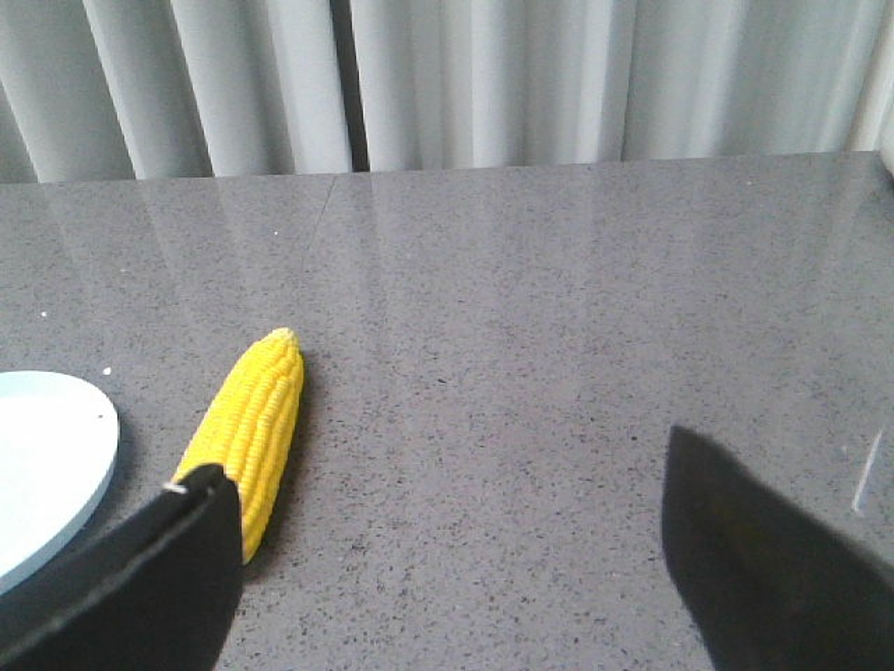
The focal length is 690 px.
[INFO] the corn approach depth from fingertips: 21.9 cm
[INFO] L/R of the corn w.r.t. gripper: left
